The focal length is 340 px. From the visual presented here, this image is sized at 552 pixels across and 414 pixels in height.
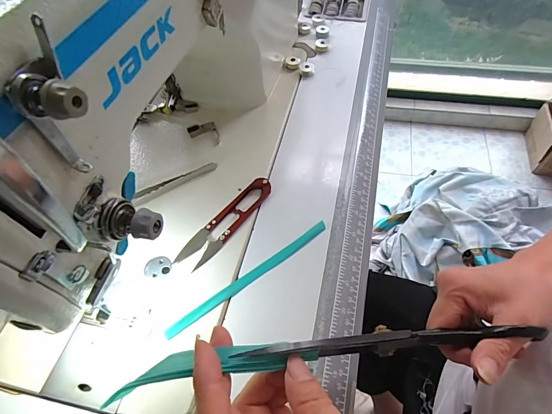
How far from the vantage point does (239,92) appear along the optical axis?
1.332ft

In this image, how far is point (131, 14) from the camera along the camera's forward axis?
0.185 meters

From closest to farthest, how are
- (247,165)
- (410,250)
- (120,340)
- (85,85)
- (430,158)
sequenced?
(85,85)
(120,340)
(247,165)
(410,250)
(430,158)

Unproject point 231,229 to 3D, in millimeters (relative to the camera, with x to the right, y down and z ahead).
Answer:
(-42, 22, 327)

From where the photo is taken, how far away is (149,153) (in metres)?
0.394

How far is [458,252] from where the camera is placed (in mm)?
952

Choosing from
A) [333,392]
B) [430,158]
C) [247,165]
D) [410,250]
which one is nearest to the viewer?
[333,392]

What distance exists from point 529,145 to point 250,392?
1.535 metres

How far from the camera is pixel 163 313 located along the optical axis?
29.2 cm

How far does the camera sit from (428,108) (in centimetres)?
140.0

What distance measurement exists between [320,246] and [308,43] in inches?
13.11

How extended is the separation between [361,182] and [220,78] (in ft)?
0.644

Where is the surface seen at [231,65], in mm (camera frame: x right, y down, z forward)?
(-47, -153, 369)

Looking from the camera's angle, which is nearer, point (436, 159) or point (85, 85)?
point (85, 85)

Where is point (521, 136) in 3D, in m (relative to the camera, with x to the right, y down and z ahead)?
(1.042, -0.300, 1.357)

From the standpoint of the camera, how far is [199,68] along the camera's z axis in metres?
0.371

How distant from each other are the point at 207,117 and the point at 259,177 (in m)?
0.117

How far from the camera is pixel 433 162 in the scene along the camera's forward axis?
1.319 meters

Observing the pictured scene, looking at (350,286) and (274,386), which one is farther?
(350,286)

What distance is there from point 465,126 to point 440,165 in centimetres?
27.0

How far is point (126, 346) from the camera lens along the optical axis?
0.920 ft

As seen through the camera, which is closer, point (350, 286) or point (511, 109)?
point (350, 286)

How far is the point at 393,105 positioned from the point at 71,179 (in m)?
1.457
